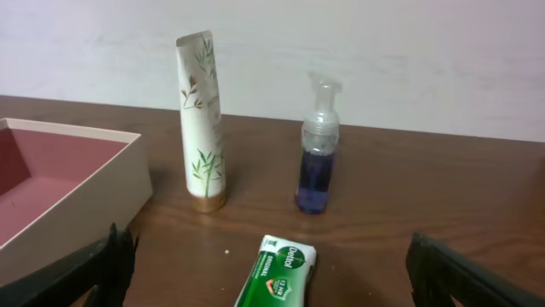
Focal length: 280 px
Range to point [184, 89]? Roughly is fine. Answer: 27 cm
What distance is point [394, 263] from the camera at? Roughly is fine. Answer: 30 cm
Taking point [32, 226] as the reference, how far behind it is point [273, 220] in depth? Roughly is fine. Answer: 14 cm
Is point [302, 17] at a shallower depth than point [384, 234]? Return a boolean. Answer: false
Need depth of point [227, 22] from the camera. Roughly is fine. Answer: 53 cm
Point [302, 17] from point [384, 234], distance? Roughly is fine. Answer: 40 cm
